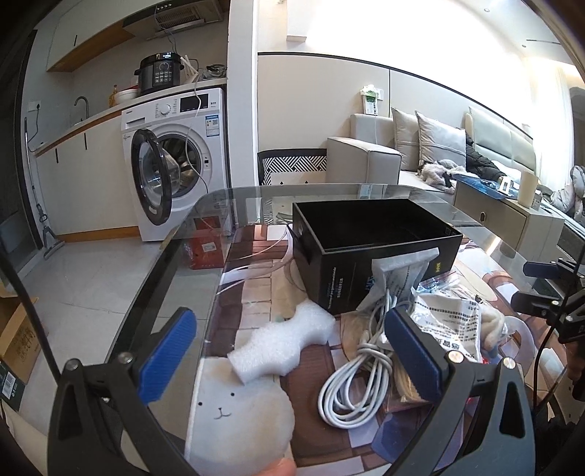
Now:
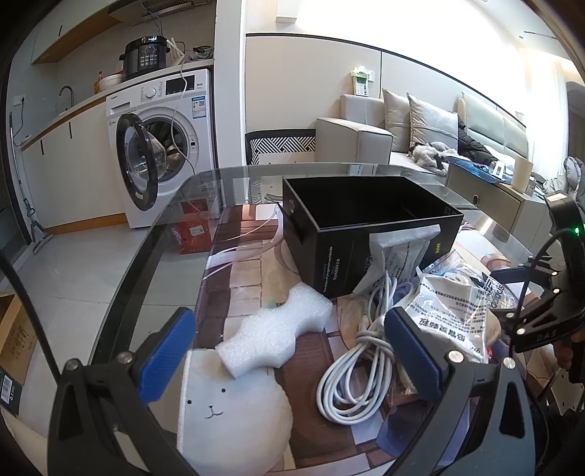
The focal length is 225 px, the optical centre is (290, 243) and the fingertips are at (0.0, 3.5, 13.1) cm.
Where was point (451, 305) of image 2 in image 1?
[444, 319]
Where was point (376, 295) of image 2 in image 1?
[377, 312]
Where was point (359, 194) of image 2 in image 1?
[364, 218]
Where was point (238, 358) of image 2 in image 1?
[247, 364]
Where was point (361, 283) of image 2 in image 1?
[363, 301]
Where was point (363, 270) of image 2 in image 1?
[366, 289]
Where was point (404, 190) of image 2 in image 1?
[408, 213]
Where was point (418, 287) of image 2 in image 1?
[413, 305]
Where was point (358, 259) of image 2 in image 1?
[360, 279]
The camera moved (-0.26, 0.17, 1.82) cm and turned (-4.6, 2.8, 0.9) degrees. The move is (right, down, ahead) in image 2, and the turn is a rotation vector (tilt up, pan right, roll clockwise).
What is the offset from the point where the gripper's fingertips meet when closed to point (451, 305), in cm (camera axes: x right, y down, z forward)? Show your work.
Same point in image 1: (444, 319)
Lens distortion: noticeable, but triangulation still works here
Corrected for the turn = (444, 319) rotated by (4.6, -2.8, -0.9) degrees = (426, 295)
Disparity in x = 426 - 451 = -25 px
Pixels from centre = 426 - 290 = 136 px
Depth = (focal length * move right - pixels from centre * move ahead) / disparity = (225 * (-0.26) - 136 * 1.82) / (-25) = (-58.5 - 247.52) / (-25) = -306.02 / (-25) = 12.2 cm
Right of the camera: about 11.1 cm
Down from the camera: about 4.3 cm
Offset = (right, down, depth) - fingertips = (11.1, 4.3, 12.2) - (0.0, 3.5, 13.1) = (11.1, 0.8, -0.9) cm
Between the fingers? no
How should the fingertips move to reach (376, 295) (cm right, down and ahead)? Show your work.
Same point in image 1: (377, 312)
Lens distortion: too large to triangulate
Depth by eye: about 18.4 cm
Right of the camera: about 7.6 cm
Down from the camera: about 4.6 cm
Offset = (right, down, depth) - fingertips = (7.6, 4.6, 18.4) - (0.0, 3.5, 13.1) = (7.6, 1.1, 5.3) cm
Between the fingers? no
